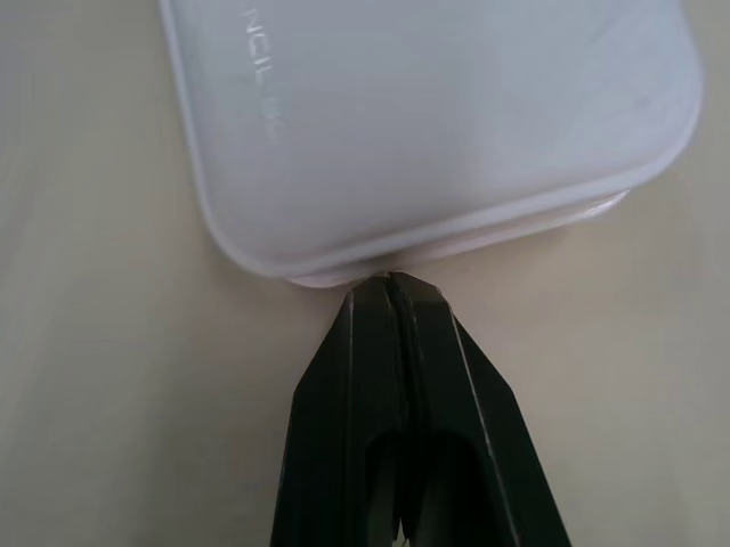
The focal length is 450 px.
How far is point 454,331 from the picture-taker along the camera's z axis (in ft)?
0.224

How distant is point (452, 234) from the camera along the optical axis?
8.7cm

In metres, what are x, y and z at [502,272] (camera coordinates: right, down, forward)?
(0.030, 0.000, 0.095)

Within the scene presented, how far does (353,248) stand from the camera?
0.085 meters

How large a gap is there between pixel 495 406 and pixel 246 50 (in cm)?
9.2

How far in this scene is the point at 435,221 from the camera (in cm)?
8.6

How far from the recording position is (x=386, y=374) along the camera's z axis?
0.061 metres

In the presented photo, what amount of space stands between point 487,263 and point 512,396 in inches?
1.53

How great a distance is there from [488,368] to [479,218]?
0.105 feet

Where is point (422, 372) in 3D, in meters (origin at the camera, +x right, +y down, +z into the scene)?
(0.009, 0.013, 0.060)

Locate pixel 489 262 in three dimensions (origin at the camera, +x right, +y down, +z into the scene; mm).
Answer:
(28, -2, 96)

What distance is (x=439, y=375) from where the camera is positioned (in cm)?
6.0

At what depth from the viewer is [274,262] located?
0.297 ft

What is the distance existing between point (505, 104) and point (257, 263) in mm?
61

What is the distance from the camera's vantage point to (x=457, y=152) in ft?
0.296

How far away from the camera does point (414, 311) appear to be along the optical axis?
0.227 ft
